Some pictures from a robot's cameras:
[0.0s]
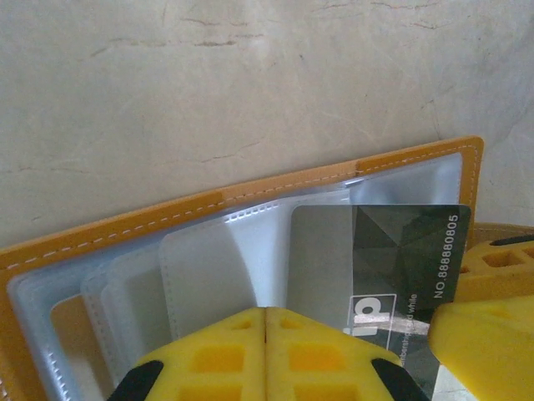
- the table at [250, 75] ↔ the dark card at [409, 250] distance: 6.4 cm.
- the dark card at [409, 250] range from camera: 9.1 cm.
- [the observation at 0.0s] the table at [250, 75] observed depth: 8.3 cm.
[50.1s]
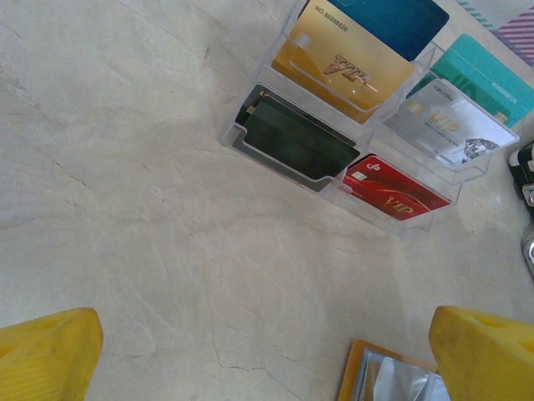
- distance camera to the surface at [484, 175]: 37.8 cm.
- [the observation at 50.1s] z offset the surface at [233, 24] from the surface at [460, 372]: 20.0 cm.
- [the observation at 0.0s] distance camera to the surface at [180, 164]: 8.1 cm.
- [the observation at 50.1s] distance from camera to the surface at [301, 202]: 28.0 cm.
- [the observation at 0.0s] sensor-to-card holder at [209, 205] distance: 8.5 cm.
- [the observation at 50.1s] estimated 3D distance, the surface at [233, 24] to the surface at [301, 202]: 16.4 cm.
